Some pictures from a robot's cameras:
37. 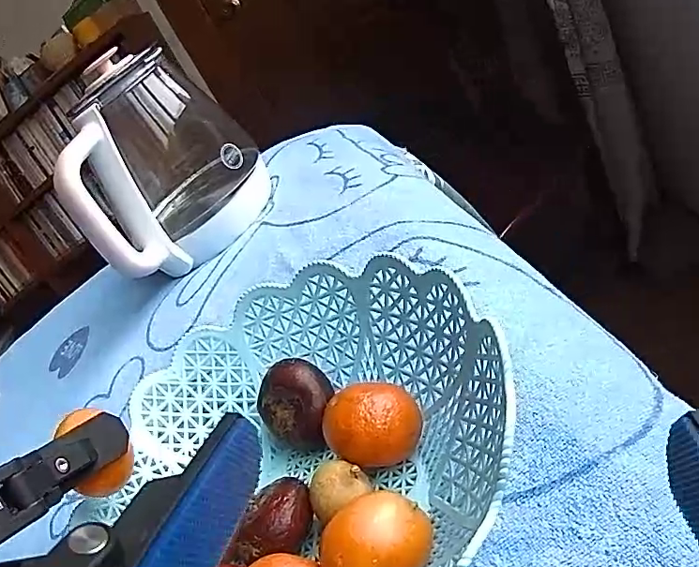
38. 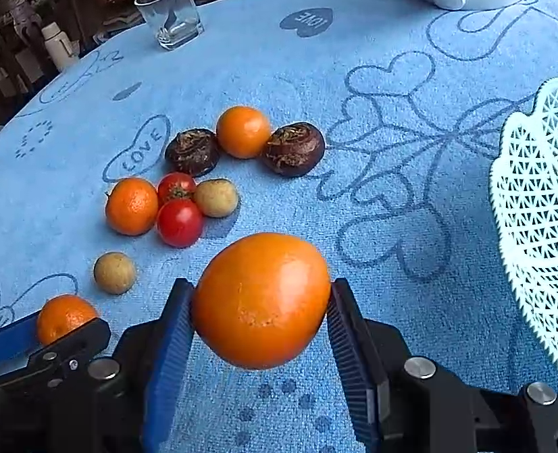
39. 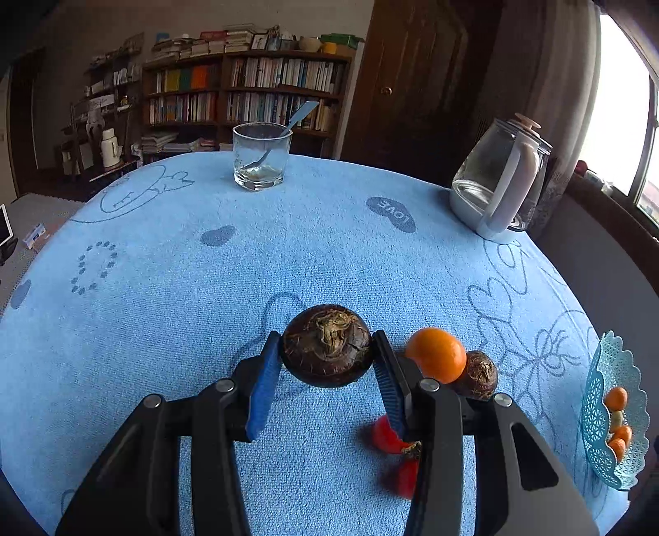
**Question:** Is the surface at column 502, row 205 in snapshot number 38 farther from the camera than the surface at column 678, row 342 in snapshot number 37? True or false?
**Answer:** false

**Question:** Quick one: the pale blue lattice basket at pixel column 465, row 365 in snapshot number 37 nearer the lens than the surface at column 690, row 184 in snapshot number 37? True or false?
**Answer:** true

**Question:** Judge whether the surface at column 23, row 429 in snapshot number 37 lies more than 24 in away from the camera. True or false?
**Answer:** false

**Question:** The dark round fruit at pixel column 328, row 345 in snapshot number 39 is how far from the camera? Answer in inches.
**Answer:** 4.1 in

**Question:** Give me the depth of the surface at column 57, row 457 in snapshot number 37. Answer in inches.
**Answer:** 7.0 in

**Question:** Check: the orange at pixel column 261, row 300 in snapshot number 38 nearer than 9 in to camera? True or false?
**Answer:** true

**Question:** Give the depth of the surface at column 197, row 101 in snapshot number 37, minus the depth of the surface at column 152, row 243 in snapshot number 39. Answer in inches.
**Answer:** 11.5 in

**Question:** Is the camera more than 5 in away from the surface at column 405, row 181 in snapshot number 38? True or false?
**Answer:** true

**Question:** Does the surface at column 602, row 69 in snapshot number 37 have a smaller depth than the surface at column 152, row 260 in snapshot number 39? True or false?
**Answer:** false

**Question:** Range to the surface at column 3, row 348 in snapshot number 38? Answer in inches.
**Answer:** 7.4 in

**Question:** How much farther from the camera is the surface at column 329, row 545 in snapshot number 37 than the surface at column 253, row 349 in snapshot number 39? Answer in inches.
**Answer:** 1.1 in

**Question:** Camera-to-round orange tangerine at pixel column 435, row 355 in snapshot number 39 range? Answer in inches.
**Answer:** 5.6 in

